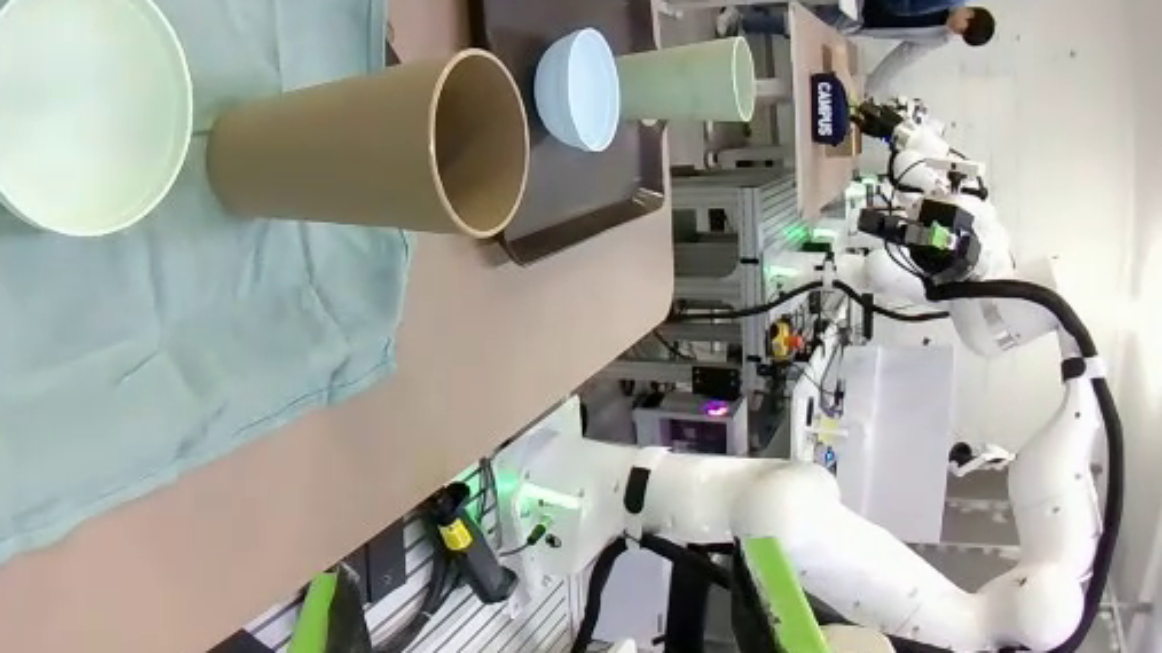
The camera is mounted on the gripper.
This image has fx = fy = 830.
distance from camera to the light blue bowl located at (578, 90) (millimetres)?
761
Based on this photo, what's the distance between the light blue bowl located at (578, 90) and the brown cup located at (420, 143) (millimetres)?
438
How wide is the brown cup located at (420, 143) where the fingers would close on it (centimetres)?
7.2
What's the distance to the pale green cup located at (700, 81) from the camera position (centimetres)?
78.8
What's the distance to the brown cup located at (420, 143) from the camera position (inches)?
13.9
